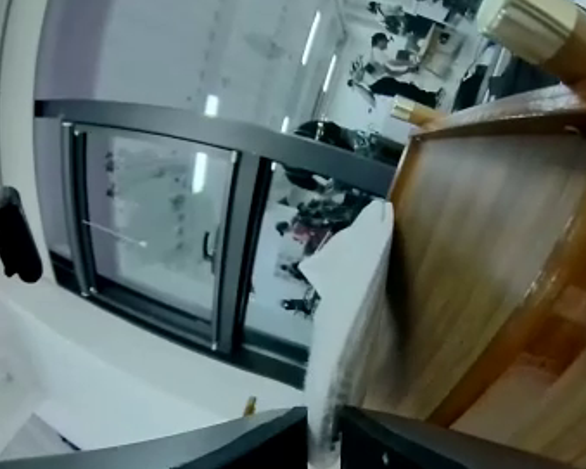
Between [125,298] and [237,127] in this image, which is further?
[125,298]

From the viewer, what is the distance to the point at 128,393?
907 millimetres

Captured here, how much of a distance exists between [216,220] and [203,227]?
2.73 inches

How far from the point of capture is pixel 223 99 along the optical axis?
93.3cm

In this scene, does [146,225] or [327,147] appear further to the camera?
[146,225]

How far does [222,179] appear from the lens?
83.8 centimetres

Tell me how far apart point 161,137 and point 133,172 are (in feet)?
0.68

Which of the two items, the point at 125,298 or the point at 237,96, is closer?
the point at 237,96

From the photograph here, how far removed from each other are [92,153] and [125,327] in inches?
30.42

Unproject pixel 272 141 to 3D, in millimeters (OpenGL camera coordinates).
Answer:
(-58, 257, -721)

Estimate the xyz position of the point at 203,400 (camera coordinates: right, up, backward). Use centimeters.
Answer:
(-36.4, -62.4, -86.5)

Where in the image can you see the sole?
[344, 303]

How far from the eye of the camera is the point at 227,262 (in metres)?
0.91

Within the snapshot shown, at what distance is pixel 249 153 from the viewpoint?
2.489ft

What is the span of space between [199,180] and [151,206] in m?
0.26

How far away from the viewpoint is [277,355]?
44.28 inches

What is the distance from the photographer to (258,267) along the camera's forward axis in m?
1.06

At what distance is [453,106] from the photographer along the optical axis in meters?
0.78
